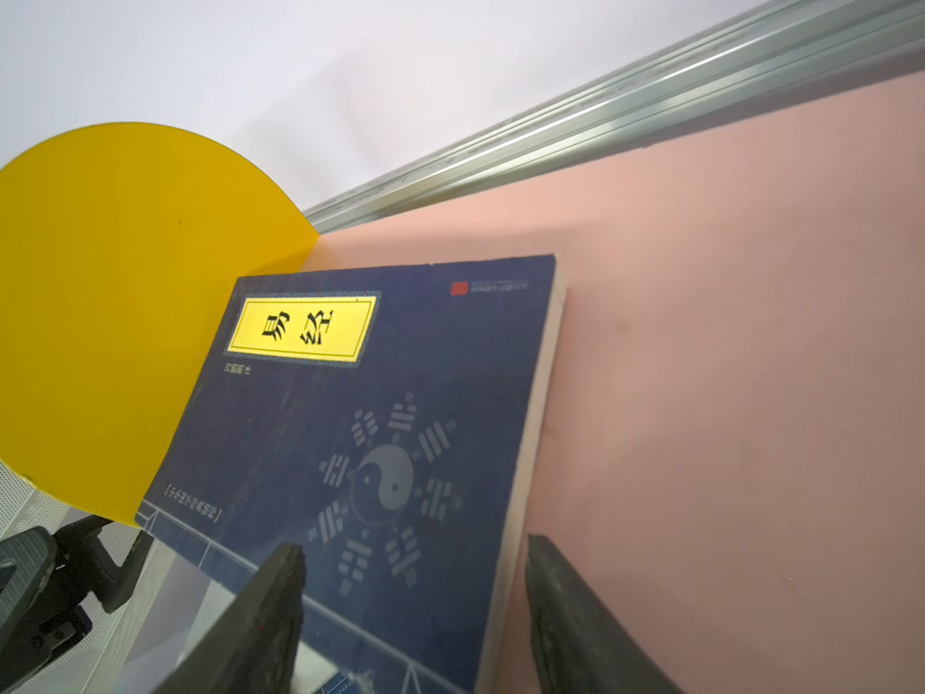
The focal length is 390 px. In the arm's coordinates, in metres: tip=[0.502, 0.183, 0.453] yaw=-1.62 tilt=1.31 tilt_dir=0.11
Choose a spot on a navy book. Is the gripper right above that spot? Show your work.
Navy book: at (356, 435)
Spot straight below the gripper: (435, 576)
Error right in the picture: about -0.027 m
Error up in the picture: about 0.047 m
Picture right, in the arm's axes = (cos(yaw), sin(yaw)) = (cos(-1.62), sin(-1.62)) = (-0.049, -0.999)
Picture up, in the arm's axes = (-sin(yaw), cos(yaw)) = (0.999, -0.049)
Move = error right * picture right + error up * picture up = -0.027 * (-0.049, -0.999) + 0.047 * (0.999, -0.049) = (0.048, 0.025) m
Target = tip + move = (0.502, 0.183) + (0.048, 0.025) = (0.550, 0.208) m
Length of the move = sqrt(0.048^2 + 0.025^2) = 0.054 m
Lined up (within 0.02 m)? 0.054 >= 0.02, so no
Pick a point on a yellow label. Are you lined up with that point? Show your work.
Yellow label: at (314, 328)
Spot straight below the gripper: (435, 576)
Error right in the picture: about -0.051 m
Error up in the picture: about 0.103 m
Picture right, in the arm's axes = (cos(yaw), sin(yaw)) = (cos(-1.62), sin(-1.62)) = (-0.049, -0.999)
Picture up, in the arm's axes = (-sin(yaw), cos(yaw)) = (0.999, -0.049)
Move = error right * picture right + error up * picture up = -0.051 * (-0.049, -0.999) + 0.103 * (0.999, -0.049) = (0.105, 0.046) m
Target = tip + move = (0.502, 0.183) + (0.105, 0.046) = (0.607, 0.229) m
Length of the move = sqrt(0.105^2 + 0.046^2) = 0.115 m
Lined up (within 0.02 m)? 0.115 >= 0.02, so no
